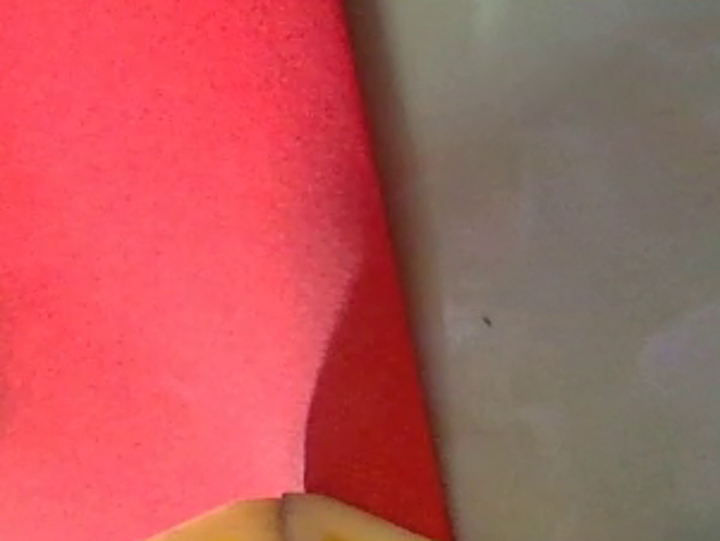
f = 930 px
Pixel (520,479) is how far from the camera in cm?
=> about 7.7 cm
From the camera's point of view, is pixel (391,321) or pixel (166,321) farther away?
=> pixel (166,321)
Tell me the distance from the viewpoint to pixel (374,463). I need it in cm.
=> about 8.6 cm
What depth would a depth sensor at the camera report for pixel (426,326) in cm?
=> about 7.8 cm
Checking: how far is pixel (479,439) from my camera right now in cm?
=> about 7.8 cm
Find the depth of pixel (257,104). I need it in cm.
=> about 8.2 cm
